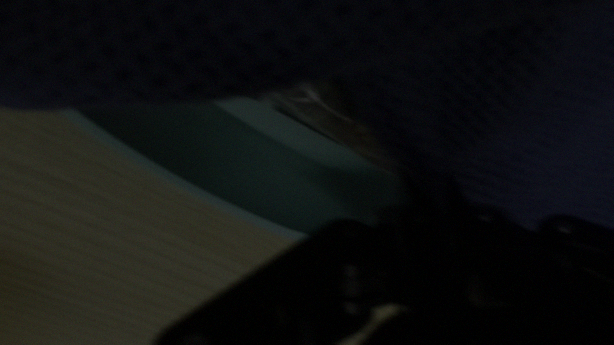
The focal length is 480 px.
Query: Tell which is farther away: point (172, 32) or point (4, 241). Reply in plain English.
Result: Comparing point (172, 32) with point (4, 241), the object at greater depth is point (4, 241).
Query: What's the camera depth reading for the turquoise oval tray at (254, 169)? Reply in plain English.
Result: From the lens, the turquoise oval tray at (254, 169) is about 7.4 inches away.
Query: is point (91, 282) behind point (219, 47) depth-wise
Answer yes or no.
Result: Yes.
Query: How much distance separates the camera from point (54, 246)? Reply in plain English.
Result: The camera depth at point (54, 246) is 8.2 inches.
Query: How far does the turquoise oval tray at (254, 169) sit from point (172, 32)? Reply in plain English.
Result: Going straight from point (172, 32) to the turquoise oval tray at (254, 169) covers 4.0 inches.
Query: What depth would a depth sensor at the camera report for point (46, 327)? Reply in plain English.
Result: The z-distance from the camera to point (46, 327) is 9.1 inches.
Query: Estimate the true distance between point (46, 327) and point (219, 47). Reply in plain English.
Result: The straight-line distance between point (46, 327) and point (219, 47) is 7.7 inches.
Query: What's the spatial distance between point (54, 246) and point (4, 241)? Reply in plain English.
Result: Straight-line distance, point (54, 246) to point (4, 241): 0.7 inches.
